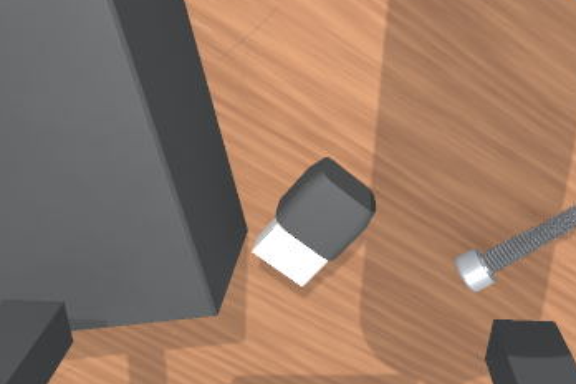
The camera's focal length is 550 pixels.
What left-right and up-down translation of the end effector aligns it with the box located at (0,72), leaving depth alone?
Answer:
5.8 cm left; 5.1 cm up
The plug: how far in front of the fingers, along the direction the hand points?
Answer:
4.3 cm
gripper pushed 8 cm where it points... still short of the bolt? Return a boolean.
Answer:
False
